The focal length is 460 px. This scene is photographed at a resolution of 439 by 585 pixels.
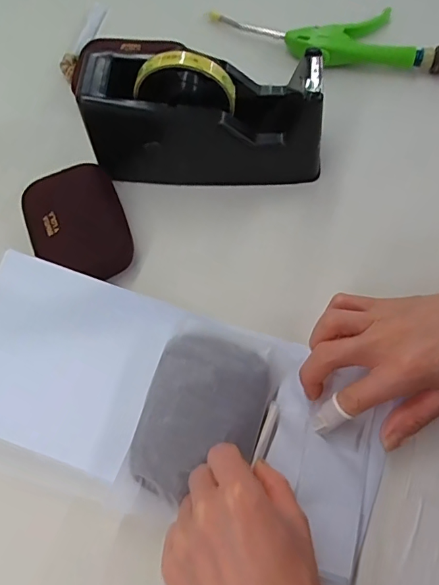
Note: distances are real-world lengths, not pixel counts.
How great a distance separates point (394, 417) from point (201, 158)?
25.8 cm

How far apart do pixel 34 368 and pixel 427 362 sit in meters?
0.28

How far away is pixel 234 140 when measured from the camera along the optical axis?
38.1 centimetres

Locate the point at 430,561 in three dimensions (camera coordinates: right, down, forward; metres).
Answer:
(0.140, 0.178, 0.308)

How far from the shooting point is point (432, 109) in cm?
46.7

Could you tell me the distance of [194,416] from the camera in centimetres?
31.9

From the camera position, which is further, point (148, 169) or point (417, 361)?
point (148, 169)

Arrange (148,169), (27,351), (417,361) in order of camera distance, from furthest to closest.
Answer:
1. (148,169)
2. (27,351)
3. (417,361)

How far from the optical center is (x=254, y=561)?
240mm

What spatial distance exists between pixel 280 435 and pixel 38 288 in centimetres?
22.3

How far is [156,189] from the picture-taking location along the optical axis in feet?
1.40

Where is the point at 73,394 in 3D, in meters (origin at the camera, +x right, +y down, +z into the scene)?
(-0.111, 0.078, 0.356)

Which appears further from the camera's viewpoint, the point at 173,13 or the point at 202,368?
the point at 173,13

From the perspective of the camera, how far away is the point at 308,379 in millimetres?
326

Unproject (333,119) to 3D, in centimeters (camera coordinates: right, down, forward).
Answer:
(11.5, -17.5, 46.6)

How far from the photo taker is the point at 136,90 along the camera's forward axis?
0.37m

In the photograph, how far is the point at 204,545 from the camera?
251mm

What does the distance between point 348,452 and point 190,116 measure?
281 millimetres

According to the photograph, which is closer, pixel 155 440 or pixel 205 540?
pixel 205 540

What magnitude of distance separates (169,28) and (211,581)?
1.22 m

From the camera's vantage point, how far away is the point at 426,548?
1.018ft

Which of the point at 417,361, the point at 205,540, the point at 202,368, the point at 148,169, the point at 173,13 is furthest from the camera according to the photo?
the point at 173,13

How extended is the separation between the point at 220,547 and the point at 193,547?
16 millimetres
